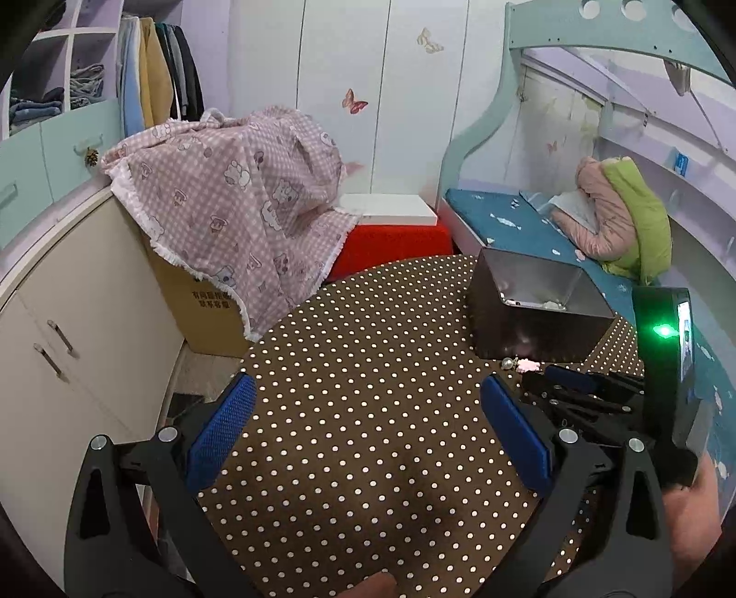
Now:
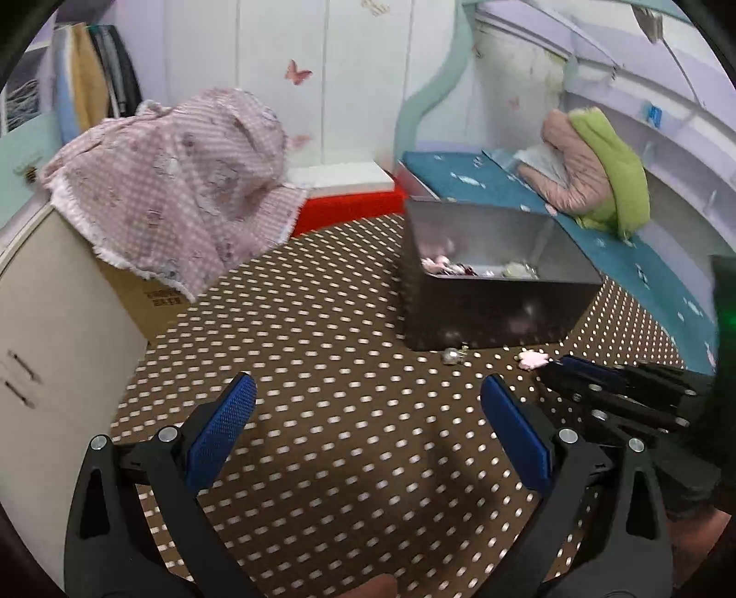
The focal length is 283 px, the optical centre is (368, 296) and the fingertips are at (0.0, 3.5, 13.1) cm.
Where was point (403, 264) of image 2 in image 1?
[471, 295]
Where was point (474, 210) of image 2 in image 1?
[525, 259]
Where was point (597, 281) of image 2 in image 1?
[609, 316]
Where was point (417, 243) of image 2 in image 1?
[494, 281]
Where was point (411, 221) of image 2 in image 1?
[486, 263]
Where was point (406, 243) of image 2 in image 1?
[476, 279]
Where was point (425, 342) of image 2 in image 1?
[490, 353]
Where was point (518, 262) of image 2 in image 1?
[553, 302]
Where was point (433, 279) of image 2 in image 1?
[509, 308]
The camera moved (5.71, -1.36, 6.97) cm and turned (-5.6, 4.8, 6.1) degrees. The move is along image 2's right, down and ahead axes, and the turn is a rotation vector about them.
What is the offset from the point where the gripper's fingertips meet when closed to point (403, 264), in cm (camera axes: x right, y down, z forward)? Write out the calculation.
Match in image 1: (471, 295)
Lens distortion: too large to triangulate
Estimated depth ~ 22.3 cm
Right of the camera = (x - centre x) * depth / focal length = (403 - 368) * 22.3 / 283 = 2.8 cm
Down from the camera = (y - centre y) * depth / focal length = (264 - 296) * 22.3 / 283 = -2.5 cm
From the fingertips = (right, down, depth) - fingertips = (2.8, -2.5, 22.3) - (0.0, 3.5, 13.1) = (2.8, -6.0, 9.2) cm
Is that point where the fingertips would close? no
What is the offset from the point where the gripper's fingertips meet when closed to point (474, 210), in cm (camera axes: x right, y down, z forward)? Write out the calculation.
Match in image 1: (525, 259)
Lens distortion: too large to triangulate
Estimated depth ~ 21.2 cm
Right of the camera ~ 8.6 cm
Down from the camera ~ -7.0 cm
From the fingertips = (right, down, depth) - fingertips = (8.6, -7.0, 21.2) - (0.0, 3.5, 13.1) = (8.6, -10.5, 8.1) cm
Is that point where the fingertips would close? no
